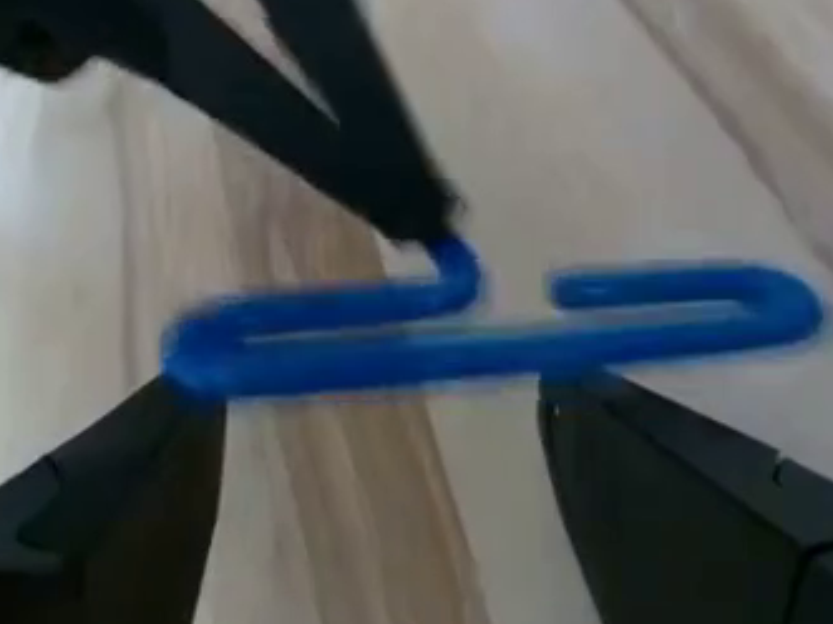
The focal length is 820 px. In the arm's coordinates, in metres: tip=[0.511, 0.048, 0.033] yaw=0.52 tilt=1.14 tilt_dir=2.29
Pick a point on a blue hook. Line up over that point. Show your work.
Blue hook: pixel (230, 345)
Going straight down, the gripper lands at: (454, 500)
Error right in the picture: about -0.011 m
Error up in the picture: about -0.004 m
Picture right, in the arm's axes = (cos(yaw), sin(yaw)) = (cos(0.52), sin(0.52)) = (0.868, 0.497)
Picture up, in the arm's axes = (-sin(yaw), cos(yaw)) = (-0.497, 0.868)
Move = error right * picture right + error up * picture up = -0.011 * (0.868, 0.497) + (-0.004) * (-0.497, 0.868) = (-0.008, -0.009) m
Target = tip + move = (0.511, 0.048) + (-0.008, -0.009) = (0.503, 0.039) m
Length of the move = sqrt((-0.008)^2 + (-0.009)^2) = 0.012 m
Lined up before the move (within 0.02 m)? 0.012 < 0.02, so yes
